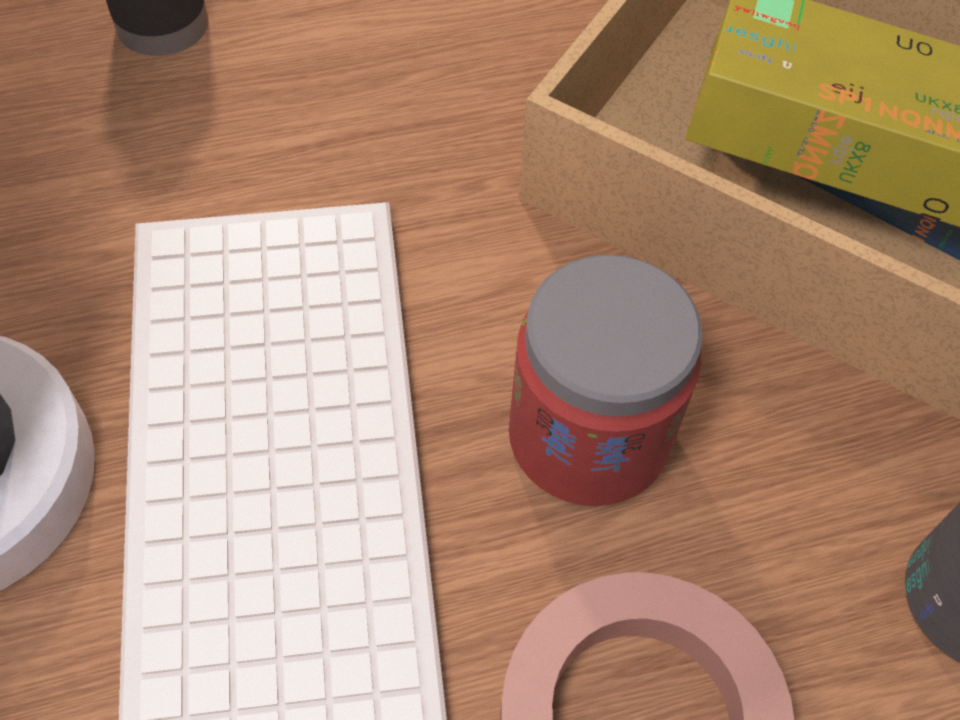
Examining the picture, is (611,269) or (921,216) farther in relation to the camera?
(921,216)

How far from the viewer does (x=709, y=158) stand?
2.046 feet

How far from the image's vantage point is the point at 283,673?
0.461m

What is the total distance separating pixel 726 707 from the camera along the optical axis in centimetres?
47.2

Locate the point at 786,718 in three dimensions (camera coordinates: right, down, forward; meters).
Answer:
(0.121, 0.142, 0.447)

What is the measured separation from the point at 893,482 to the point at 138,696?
34.7cm

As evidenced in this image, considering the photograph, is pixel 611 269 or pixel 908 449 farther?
pixel 908 449

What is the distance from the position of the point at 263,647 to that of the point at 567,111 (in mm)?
282

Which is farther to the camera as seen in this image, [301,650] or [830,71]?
[830,71]

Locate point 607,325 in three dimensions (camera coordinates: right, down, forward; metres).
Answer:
(0.051, -0.014, 0.450)

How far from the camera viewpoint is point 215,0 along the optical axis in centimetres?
68.2

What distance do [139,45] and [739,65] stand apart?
344mm

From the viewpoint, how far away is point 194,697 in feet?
1.484

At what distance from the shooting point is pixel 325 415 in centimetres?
51.9

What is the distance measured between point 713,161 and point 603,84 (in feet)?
0.242

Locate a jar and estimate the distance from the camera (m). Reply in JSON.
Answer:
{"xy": [603, 378], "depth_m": 0.438}

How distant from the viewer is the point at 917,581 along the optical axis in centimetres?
48.2

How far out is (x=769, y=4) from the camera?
56.2 centimetres
